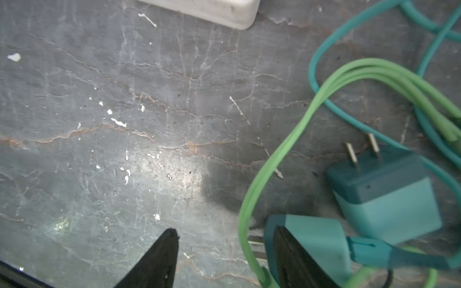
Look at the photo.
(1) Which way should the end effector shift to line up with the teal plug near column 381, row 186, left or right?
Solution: Right
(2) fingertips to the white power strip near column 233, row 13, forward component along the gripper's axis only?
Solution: 0.052 meters
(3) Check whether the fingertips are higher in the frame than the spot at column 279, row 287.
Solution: Yes
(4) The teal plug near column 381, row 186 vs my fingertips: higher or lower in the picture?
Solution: Higher
